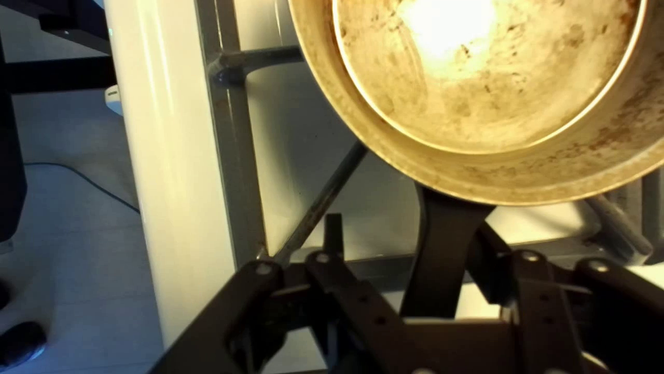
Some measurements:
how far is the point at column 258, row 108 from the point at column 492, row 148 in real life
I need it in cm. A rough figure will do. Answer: 12 cm.
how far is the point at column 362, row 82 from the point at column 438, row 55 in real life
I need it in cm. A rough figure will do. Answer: 4 cm.
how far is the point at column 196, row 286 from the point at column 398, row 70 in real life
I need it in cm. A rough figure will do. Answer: 16 cm.
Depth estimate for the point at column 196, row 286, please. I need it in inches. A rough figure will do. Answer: 9 in.
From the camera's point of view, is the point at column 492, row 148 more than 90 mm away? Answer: Yes.
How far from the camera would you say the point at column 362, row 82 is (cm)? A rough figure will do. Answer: 17 cm.
